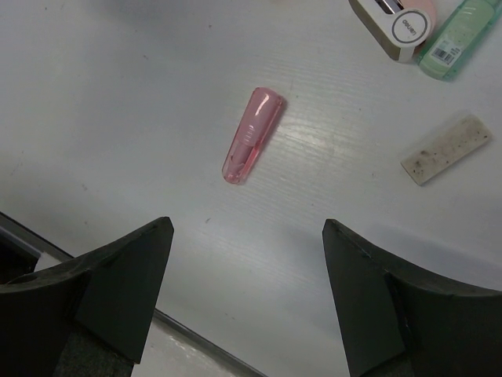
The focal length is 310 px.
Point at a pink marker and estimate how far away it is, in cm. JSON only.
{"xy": [265, 104], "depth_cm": 25.0}
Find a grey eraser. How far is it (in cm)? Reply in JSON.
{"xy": [469, 133], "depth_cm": 20.0}
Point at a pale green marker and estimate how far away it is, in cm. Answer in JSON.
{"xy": [449, 50], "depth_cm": 20.0}
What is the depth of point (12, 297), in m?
0.055
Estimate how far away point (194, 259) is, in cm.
29.4
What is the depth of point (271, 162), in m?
0.263
